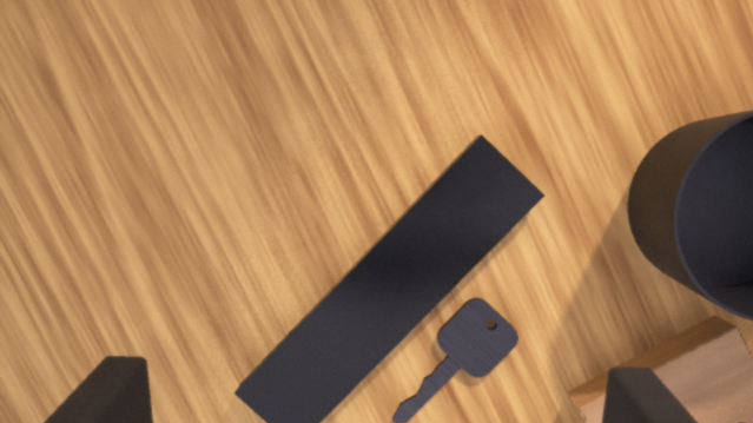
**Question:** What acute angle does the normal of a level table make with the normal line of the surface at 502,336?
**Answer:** 0°

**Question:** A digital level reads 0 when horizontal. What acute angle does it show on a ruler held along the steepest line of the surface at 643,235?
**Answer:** 87°

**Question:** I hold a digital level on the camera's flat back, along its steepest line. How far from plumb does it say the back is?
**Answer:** 83°

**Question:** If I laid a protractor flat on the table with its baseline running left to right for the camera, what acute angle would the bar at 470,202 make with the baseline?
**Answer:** 47°

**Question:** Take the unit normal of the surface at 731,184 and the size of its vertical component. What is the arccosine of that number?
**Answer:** 0°

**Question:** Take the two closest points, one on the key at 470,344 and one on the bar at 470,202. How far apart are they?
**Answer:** 0.009 m

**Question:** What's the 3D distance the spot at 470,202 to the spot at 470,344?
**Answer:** 0.054 m

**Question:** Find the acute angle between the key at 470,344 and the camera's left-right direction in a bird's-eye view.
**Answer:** 47°

